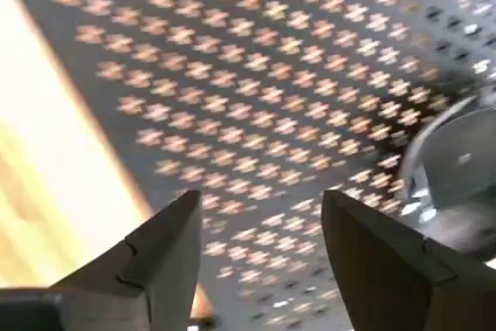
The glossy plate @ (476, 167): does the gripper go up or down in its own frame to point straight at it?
down
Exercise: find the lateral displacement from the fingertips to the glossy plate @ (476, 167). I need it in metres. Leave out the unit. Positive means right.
0.224
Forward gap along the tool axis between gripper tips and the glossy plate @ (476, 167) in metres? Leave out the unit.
0.237
